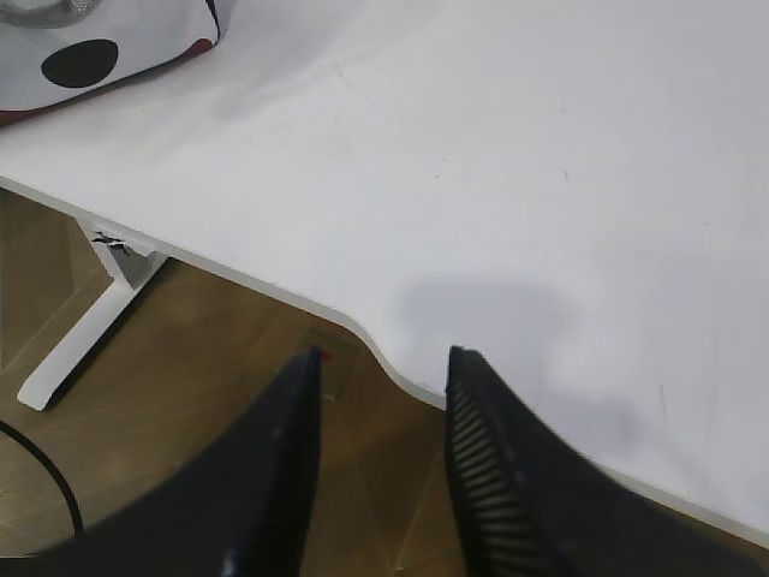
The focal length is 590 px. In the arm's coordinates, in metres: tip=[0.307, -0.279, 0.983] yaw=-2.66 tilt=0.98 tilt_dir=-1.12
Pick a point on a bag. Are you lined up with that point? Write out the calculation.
Bag: pixel (65, 48)
Spot straight below the gripper: (353, 532)
Gap right in the picture: about -0.206 m
Gap up in the picture: about 0.310 m
Picture right, in the arm's axes = (cos(yaw), sin(yaw)) = (cos(-2.66), sin(-2.66)) = (-0.886, -0.463)
Picture up, in the arm's axes = (-sin(yaw), cos(yaw)) = (0.463, -0.886)
Move = gap right * picture right + gap up * picture up = -0.206 * (-0.886, -0.463) + 0.310 * (0.463, -0.886) = (0.326, -0.179) m
Target = tip + move = (0.307, -0.279) + (0.326, -0.179) = (0.633, -0.458) m
Length of the move = sqrt(0.326^2 + (-0.179)^2) = 0.372 m
Lined up (within 0.02 m)? 0.372 >= 0.02, so no
